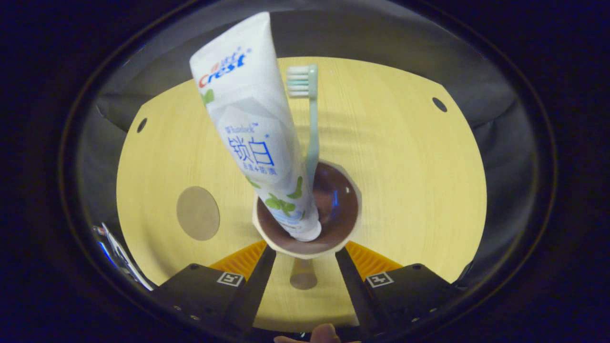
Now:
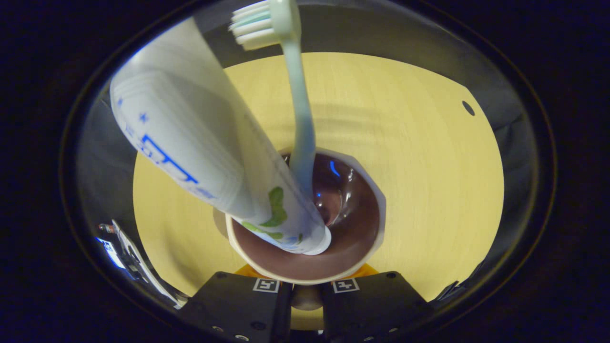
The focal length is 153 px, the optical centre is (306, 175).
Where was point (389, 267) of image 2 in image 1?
hidden
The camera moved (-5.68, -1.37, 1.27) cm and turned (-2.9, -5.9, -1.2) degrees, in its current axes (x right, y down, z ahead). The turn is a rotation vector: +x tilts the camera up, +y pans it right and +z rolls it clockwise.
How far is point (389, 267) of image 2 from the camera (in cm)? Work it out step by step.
Same point in image 1: hidden, so can't triangulate
Depth ≈ 17.5 cm
